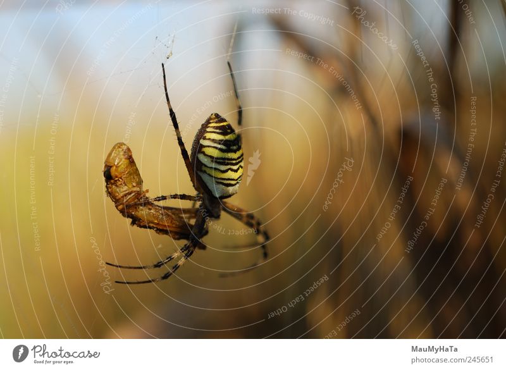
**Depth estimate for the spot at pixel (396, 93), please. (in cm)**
~9.5 centimeters

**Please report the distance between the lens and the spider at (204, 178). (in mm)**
~87 millimeters

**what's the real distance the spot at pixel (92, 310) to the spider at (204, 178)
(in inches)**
~1.2 inches

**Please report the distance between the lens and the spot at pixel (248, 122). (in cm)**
~9.4 centimeters

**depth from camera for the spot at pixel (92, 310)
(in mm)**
~95 millimeters

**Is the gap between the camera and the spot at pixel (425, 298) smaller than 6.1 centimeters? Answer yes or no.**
no

